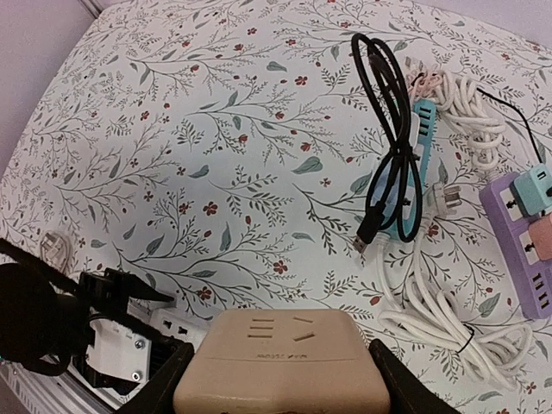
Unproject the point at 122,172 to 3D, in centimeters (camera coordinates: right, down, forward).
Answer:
(-21.9, -4.7, 37.7)

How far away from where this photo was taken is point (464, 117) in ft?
0.893

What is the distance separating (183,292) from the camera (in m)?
0.309

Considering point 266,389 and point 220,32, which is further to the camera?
point 220,32

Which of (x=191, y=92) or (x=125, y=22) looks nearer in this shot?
(x=191, y=92)

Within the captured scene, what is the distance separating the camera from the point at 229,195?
13.07 inches

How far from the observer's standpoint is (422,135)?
0.911ft

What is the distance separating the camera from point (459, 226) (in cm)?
27.1

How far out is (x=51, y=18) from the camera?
479mm

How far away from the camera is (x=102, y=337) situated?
19.3 centimetres

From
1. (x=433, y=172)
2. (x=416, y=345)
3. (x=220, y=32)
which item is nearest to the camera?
(x=416, y=345)

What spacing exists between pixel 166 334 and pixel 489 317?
337mm

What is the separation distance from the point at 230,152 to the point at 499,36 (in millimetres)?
470

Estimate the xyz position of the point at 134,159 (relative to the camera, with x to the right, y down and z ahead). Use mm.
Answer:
(-200, -65, 379)

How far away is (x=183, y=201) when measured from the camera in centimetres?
34.2

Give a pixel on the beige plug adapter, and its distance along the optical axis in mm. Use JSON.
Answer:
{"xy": [280, 362], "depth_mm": 72}

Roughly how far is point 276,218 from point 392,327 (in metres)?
0.164

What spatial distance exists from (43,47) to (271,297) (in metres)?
0.781
